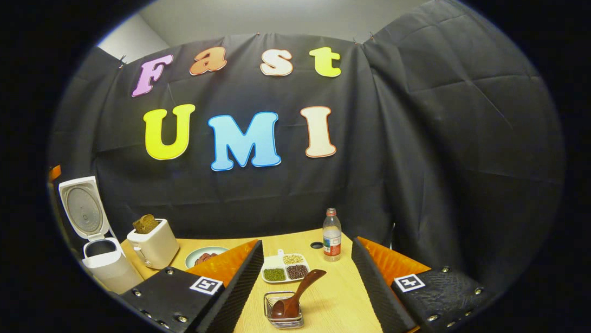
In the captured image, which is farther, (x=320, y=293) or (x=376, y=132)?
(x=376, y=132)

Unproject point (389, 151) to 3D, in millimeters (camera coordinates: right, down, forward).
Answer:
(466, -89, 775)

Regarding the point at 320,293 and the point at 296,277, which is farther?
the point at 296,277

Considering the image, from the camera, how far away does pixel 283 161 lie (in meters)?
0.87

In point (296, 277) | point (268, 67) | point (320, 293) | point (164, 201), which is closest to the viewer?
point (320, 293)

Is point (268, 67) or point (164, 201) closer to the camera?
point (164, 201)

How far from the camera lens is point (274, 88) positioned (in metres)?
0.86

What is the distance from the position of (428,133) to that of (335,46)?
951 mm

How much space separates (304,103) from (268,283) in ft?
3.08

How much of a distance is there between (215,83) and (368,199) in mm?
1095

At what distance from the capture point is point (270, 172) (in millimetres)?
859

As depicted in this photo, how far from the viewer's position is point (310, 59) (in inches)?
35.95

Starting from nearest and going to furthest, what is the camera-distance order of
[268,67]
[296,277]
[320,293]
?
[320,293]
[296,277]
[268,67]

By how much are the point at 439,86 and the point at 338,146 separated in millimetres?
658

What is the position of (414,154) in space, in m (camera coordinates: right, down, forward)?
(0.541, -0.065, 0.660)

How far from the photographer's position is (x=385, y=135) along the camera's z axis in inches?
32.45

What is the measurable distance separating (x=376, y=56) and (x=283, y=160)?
1.02 meters

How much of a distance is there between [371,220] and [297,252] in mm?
455

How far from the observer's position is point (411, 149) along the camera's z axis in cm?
67.2

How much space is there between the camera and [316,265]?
497 millimetres

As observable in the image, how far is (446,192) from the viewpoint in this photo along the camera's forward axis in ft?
1.66

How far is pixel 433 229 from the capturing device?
52.0 centimetres

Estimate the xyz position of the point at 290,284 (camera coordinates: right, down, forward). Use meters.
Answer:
(-0.022, 0.401, 0.409)
